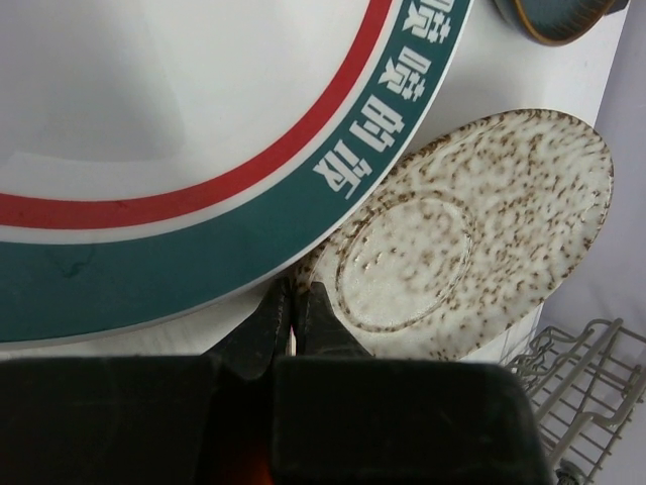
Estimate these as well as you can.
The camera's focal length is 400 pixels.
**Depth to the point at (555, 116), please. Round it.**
16 cm

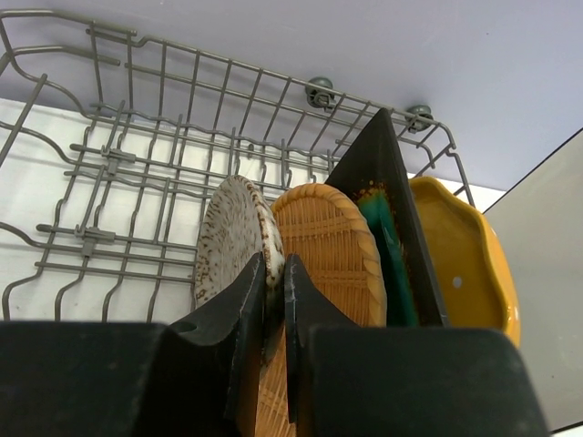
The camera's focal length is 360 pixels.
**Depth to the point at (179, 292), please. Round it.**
30 cm

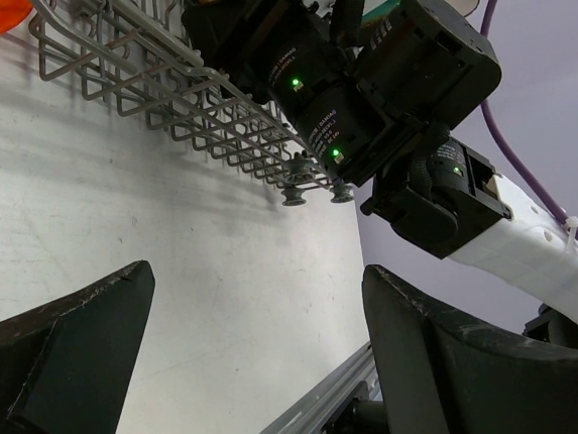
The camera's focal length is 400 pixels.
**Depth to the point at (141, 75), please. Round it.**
23 cm

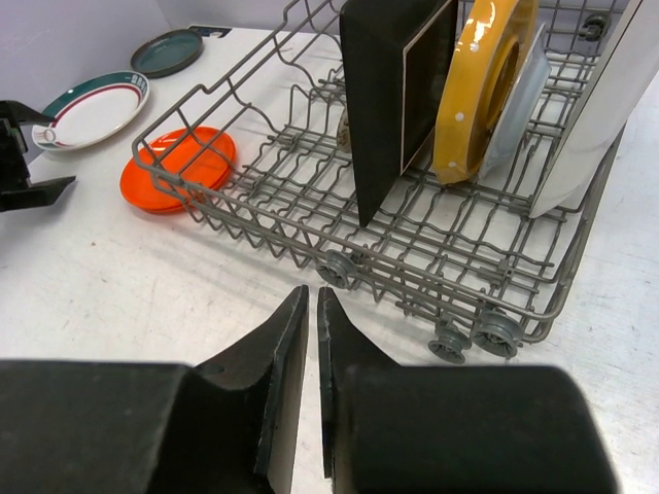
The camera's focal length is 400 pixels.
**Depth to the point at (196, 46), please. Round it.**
73 cm

